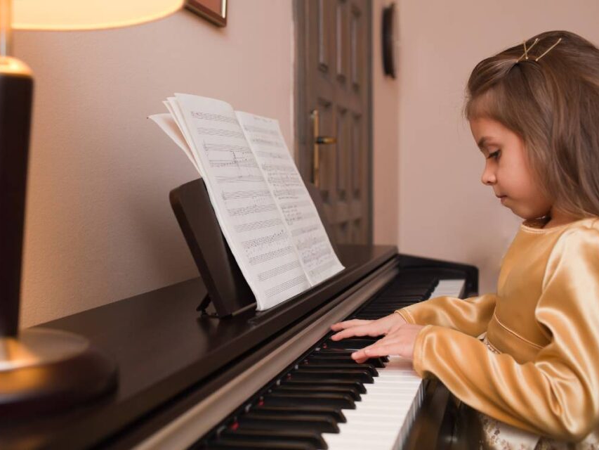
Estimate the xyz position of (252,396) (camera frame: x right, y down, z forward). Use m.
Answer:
(-0.08, 0.27, 1.03)

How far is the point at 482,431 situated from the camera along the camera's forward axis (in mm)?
1310

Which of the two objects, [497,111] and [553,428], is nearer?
[553,428]

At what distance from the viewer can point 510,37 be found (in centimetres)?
474

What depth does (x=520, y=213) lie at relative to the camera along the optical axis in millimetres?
1388

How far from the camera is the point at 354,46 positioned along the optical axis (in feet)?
12.3

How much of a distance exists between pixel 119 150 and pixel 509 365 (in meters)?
0.96

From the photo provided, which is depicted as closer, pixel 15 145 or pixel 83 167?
pixel 15 145

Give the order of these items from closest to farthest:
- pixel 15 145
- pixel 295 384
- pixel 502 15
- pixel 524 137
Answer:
pixel 15 145 < pixel 295 384 < pixel 524 137 < pixel 502 15

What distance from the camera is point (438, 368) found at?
118 centimetres

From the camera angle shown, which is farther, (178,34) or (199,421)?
(178,34)

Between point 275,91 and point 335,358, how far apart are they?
4.96 feet

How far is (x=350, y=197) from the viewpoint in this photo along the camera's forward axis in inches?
142

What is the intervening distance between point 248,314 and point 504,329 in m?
0.56

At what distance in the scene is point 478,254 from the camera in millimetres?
4889

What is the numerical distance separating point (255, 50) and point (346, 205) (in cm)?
140

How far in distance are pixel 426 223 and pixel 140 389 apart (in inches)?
175

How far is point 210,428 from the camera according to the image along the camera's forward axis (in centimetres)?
89

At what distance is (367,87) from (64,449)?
3627mm

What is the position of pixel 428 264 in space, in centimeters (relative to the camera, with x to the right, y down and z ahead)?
(52, 16, 264)

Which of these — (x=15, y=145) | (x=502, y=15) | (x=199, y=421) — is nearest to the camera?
(x=15, y=145)

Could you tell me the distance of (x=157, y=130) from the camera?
5.43 ft

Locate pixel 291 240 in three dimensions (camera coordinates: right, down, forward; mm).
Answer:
(-19, 34, 1427)
